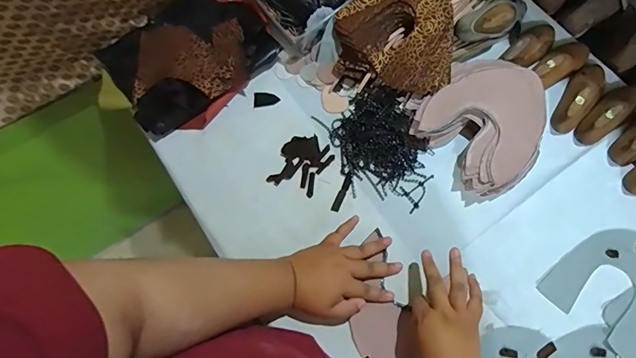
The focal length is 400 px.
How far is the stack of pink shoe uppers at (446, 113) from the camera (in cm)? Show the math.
Edges: (483, 59), (483, 198)
Actual size ≈ 21.7 cm
Apparent size = 198 - 59 = 139 px
Depth = focal length * actual size / apparent size = 400 * 21.7 / 139 = 62.4 cm
